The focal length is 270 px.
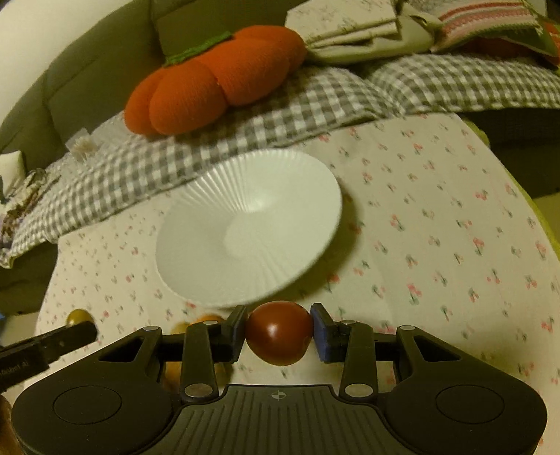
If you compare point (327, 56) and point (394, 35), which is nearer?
point (394, 35)

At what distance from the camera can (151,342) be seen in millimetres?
77

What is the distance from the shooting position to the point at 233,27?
66.8 centimetres

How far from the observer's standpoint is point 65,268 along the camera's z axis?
0.416 metres

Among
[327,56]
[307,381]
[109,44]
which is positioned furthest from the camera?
[109,44]

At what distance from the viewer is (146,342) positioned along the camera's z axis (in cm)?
7.6

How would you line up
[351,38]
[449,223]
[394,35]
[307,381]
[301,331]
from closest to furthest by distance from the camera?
[301,331] < [307,381] < [449,223] < [394,35] < [351,38]

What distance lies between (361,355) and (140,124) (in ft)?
1.561

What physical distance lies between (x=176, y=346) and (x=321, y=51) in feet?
1.883

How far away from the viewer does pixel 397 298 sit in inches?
8.47

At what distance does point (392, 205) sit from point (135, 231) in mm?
376

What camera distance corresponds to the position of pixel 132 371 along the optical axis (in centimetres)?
5.7

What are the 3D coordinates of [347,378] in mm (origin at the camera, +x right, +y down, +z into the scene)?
(17, 38, 60)

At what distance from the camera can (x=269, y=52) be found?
0.357 metres

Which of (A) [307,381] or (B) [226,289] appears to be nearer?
(A) [307,381]

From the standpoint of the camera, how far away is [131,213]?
43.5cm

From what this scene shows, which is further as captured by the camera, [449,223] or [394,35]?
[394,35]

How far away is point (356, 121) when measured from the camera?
1.191ft

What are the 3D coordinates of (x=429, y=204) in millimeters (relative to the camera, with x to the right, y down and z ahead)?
(161, -27, 264)

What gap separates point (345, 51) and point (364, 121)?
0.221m

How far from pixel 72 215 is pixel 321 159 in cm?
50.6

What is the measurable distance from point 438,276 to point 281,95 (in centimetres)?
36.2

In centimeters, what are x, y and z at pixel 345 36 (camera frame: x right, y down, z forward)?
(13.0, -38.7, 43.9)
